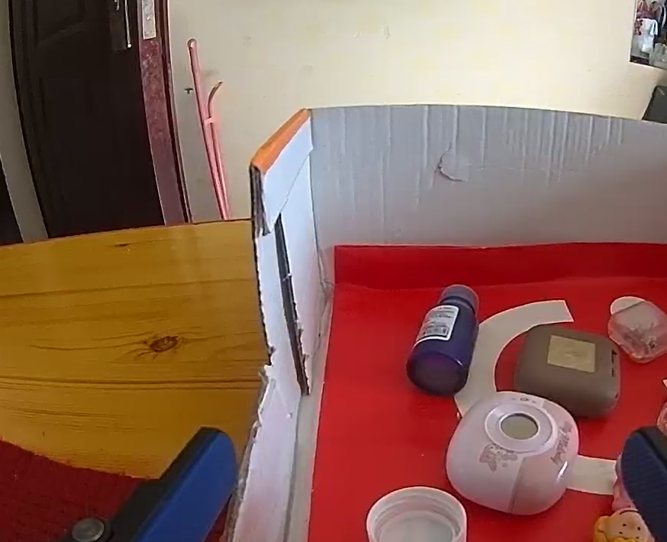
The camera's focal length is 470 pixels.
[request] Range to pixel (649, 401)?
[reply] 16.2 centimetres
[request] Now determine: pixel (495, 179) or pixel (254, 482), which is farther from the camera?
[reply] pixel (495, 179)
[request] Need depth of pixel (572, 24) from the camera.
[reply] 91.7 centimetres
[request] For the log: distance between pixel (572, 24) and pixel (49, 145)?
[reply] 132.5 centimetres
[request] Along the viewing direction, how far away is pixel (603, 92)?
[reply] 99.7 centimetres
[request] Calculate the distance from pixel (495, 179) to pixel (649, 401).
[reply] 13.3 centimetres
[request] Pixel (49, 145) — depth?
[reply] 100.4 centimetres
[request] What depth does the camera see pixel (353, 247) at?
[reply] 24.5 centimetres
